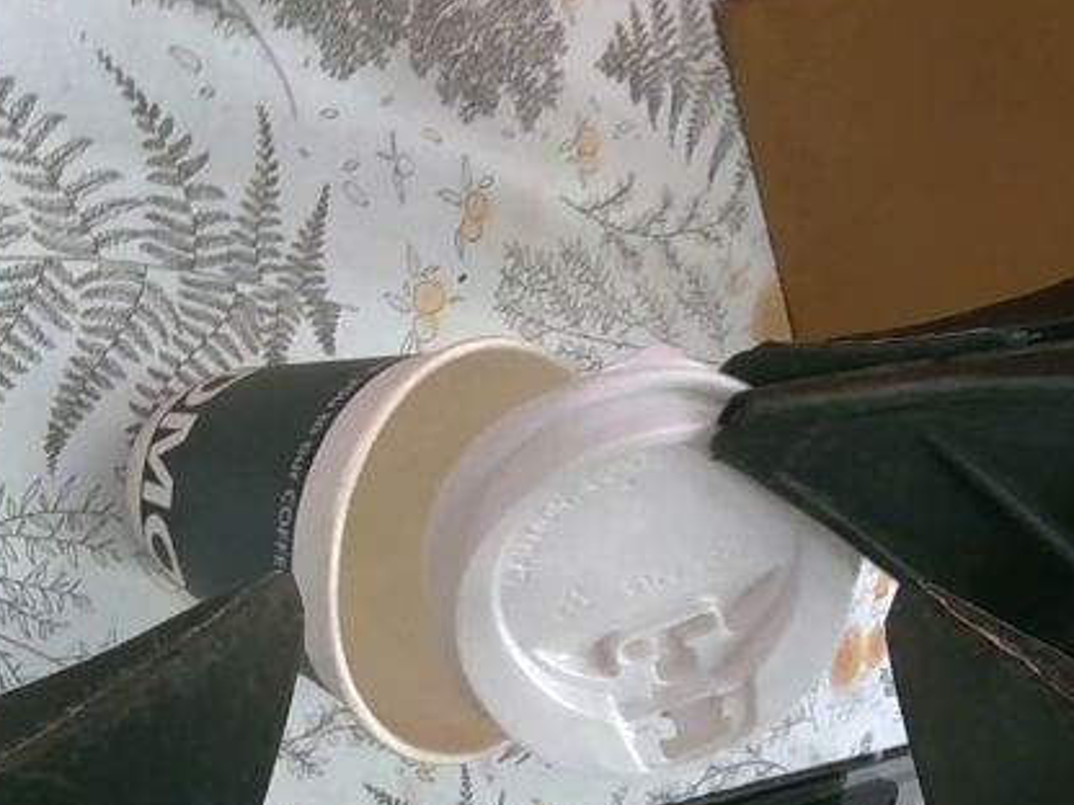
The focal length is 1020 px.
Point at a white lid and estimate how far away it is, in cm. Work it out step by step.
Position in the image: (638, 607)
Endpoints: (471, 683), (760, 488)
Size in pixels = √((760 − 471)² + (683 − 488)²) = 349 px
Real size ≈ 6.3 cm
Depth = focal length × real size ÷ size in pixels = 1020 × 6.3 ÷ 349 = 18.4 cm
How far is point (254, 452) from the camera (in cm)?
21.0
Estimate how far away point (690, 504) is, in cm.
18.0
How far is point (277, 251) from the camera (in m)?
0.286
